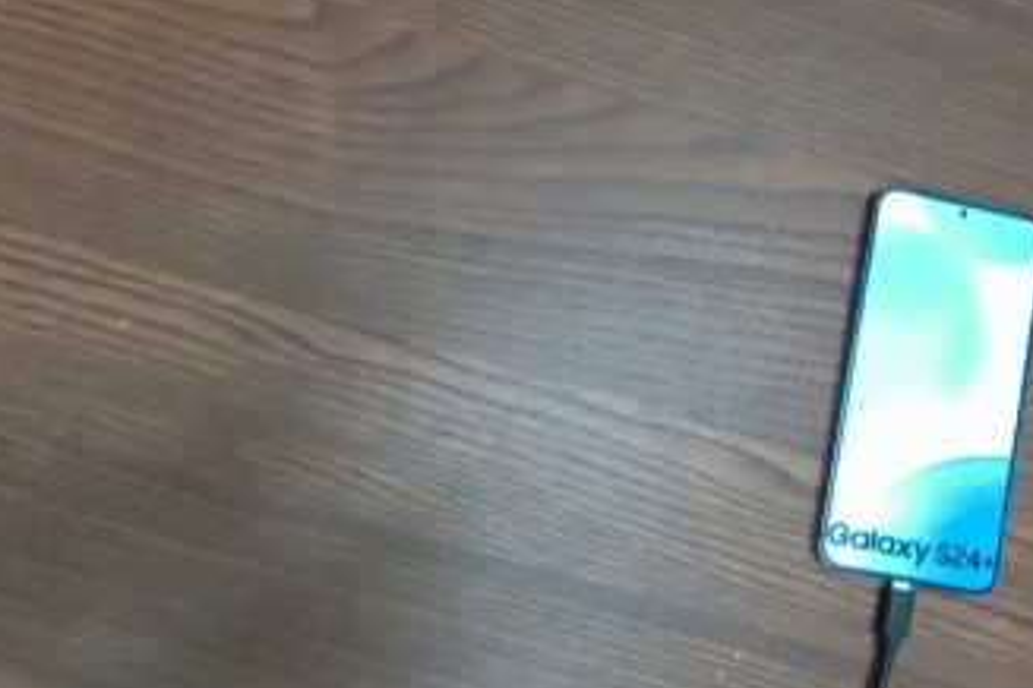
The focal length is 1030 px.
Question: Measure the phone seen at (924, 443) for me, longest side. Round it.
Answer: 15 cm.

